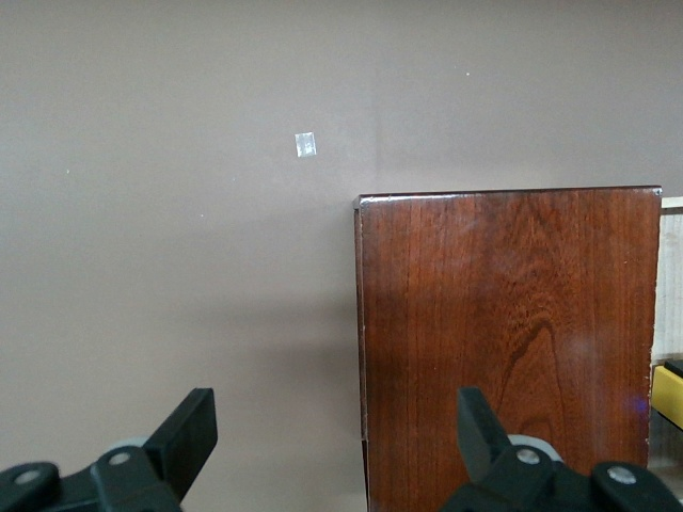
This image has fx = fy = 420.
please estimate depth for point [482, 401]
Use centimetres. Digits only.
13.6
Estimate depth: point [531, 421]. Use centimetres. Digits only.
36.7
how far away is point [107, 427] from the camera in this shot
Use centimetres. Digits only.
58.0
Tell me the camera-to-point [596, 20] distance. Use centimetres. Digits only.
52.9
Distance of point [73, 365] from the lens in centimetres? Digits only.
57.0
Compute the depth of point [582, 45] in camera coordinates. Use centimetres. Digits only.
53.2
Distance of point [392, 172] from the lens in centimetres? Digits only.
54.7
